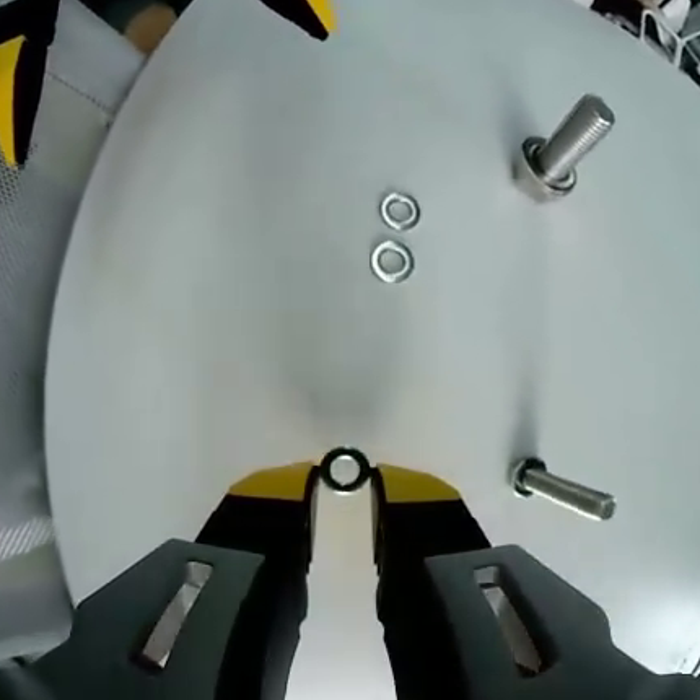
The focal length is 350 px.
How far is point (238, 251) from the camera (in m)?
0.147
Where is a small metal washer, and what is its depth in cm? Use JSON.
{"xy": [391, 277], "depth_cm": 14.3}
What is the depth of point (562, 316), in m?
0.139
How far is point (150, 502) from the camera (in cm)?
12.5
